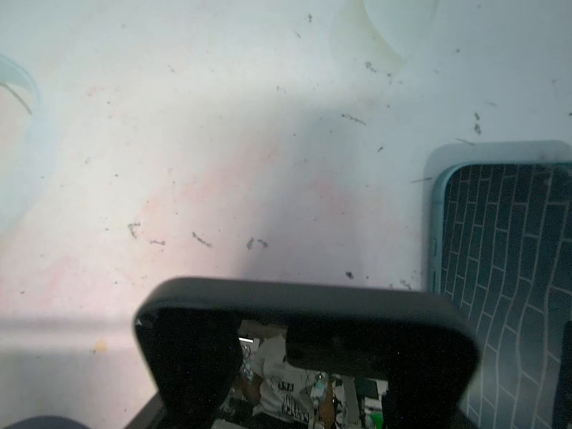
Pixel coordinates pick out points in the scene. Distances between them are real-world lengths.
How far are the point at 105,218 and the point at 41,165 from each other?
3.6cm

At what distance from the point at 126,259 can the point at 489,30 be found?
19.0 centimetres

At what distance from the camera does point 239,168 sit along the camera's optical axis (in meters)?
0.11

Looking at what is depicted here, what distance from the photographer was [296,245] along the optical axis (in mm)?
110

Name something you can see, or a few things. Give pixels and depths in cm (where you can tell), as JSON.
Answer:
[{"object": "black-cased phone", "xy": [300, 300]}, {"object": "teal phone", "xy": [523, 259], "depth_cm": 10.0}]

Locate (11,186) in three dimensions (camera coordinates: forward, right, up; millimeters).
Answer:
(114, -124, 12)

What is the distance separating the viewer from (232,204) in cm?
11.1

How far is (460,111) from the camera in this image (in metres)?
0.11

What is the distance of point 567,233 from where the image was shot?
0.10m

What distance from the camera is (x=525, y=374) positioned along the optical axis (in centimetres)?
10.2

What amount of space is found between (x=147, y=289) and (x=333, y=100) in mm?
118

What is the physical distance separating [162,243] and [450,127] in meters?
0.14

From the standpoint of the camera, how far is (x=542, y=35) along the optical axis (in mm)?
107

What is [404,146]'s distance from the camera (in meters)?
0.11

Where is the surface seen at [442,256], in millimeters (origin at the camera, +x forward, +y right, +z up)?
(101, 67, -17)
